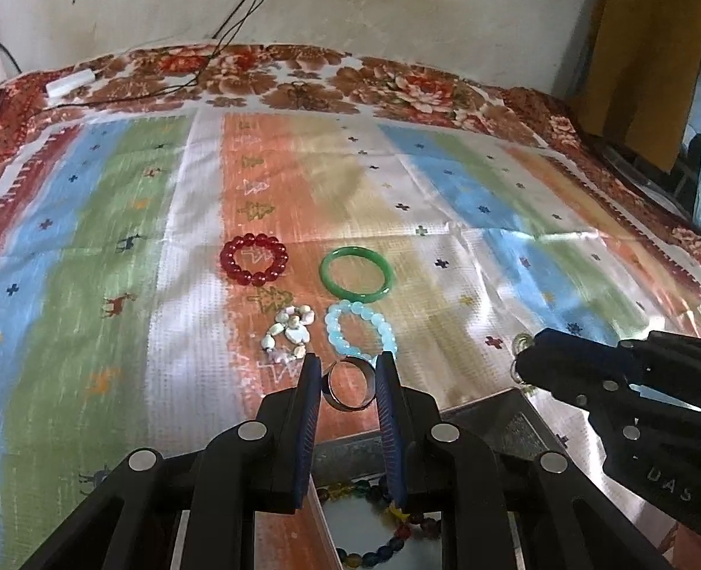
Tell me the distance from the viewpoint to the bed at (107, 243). 31.6 cm
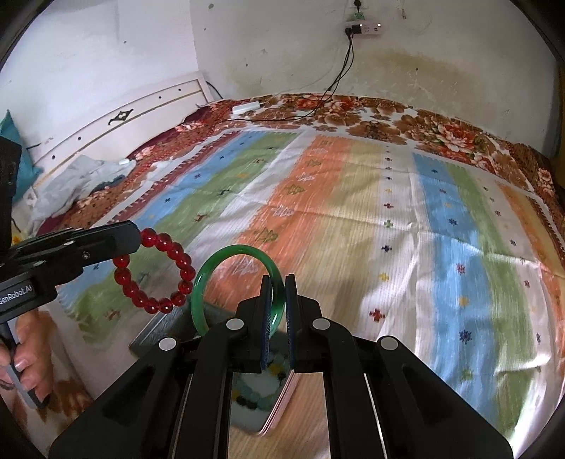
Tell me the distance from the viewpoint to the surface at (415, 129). 67.8 cm
